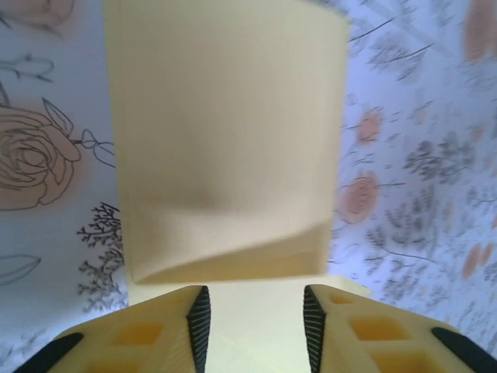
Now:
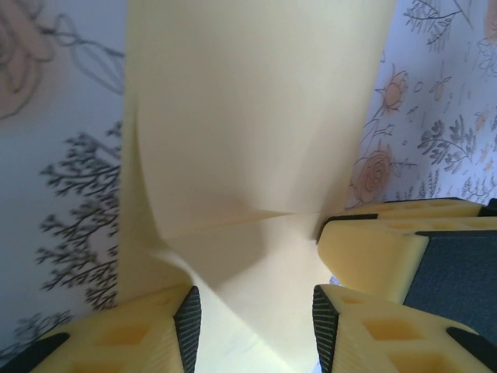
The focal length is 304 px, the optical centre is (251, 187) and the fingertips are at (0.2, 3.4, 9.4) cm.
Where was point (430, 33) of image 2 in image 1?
[400, 71]
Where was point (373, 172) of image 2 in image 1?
[358, 196]
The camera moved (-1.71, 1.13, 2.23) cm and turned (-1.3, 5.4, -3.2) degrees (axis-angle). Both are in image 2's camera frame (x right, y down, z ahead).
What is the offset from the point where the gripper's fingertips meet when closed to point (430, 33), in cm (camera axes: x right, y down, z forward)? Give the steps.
Match in image 1: (400, 71)
Lens distortion: small
Without the rotation = (400, 71) rotated by (1.3, -5.4, 3.2) degrees = (373, 75)
Disparity in x = 373 - 430 = -57 px
Pixels from centre = 373 - 251 = 122 px
Depth = (focal length * move right - pixels from centre * move ahead) / disparity = (304 * (-1.71) - 122 * 2.23) / (-57) = (-519.84 - 272.06) / (-57) = -791.9 / (-57) = 13.9 cm
Right of the camera = (x - centre x) * depth / focal length = (430 - 251) * 13.9 / 304 = 8.2 cm
Down from the camera = (y - centre y) * depth / focal length = (33 - 187) * 13.9 / 304 = -7.0 cm
From the fingertips = (right, down, depth) - fingertips = (8.2, -7.0, 13.9) - (0.2, 3.4, 9.4) = (8.0, -10.4, 4.5) cm
Between the fingers? no
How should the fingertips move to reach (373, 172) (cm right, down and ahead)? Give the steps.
Match in image 1: (358, 196)
Lens distortion: small
Without the rotation = (358, 196) rotated by (1.3, -5.4, 3.2) degrees = (326, 194)
Disparity in x = 326 - 373 = -47 px
Pixels from centre = 326 - 251 = 75 px
Depth = (focal length * move right - pixels from centre * move ahead) / disparity = (304 * (-1.71) - 75 * 2.23) / (-47) = (-519.84 - 167.25) / (-47) = -687.09 / (-47) = 14.6 cm
Right of the camera = (x - centre x) * depth / focal length = (373 - 251) * 14.6 / 304 = 5.9 cm
Down from the camera = (y - centre y) * depth / focal length = (172 - 187) * 14.6 / 304 = -0.7 cm
From the fingertips = (right, down, depth) - fingertips = (5.9, -0.7, 14.6) - (0.2, 3.4, 9.4) = (5.7, -4.1, 5.2) cm
Between the fingers? no
